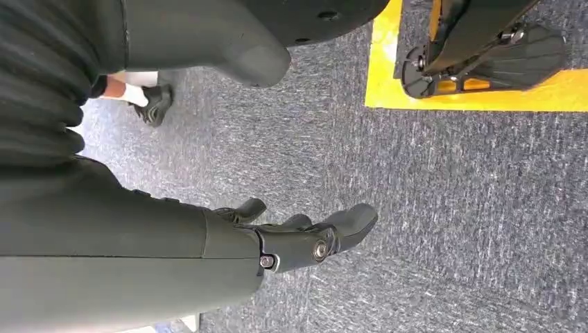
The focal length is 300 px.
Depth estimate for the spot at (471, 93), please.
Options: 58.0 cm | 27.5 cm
58.0 cm
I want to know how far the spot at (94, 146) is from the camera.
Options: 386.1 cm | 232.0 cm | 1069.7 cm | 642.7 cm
232.0 cm
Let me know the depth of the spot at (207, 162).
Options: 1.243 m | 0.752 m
1.243 m
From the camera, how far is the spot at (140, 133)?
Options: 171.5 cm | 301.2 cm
171.5 cm
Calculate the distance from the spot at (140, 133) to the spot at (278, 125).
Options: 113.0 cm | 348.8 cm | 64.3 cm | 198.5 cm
113.0 cm
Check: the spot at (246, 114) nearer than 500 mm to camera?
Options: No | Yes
No
